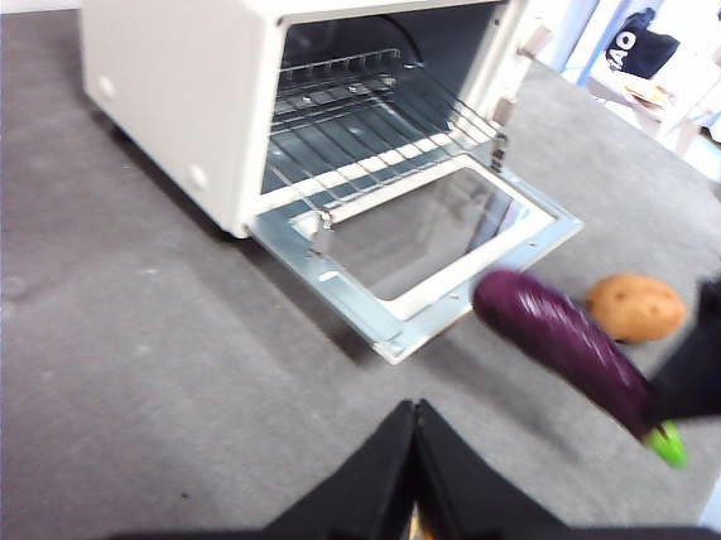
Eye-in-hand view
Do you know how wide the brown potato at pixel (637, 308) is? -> 6.0 centimeters.
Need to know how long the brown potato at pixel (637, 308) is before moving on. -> 8.7 centimeters.
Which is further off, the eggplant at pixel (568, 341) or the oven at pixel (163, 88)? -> The oven.
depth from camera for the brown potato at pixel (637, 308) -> 50.3 centimeters.
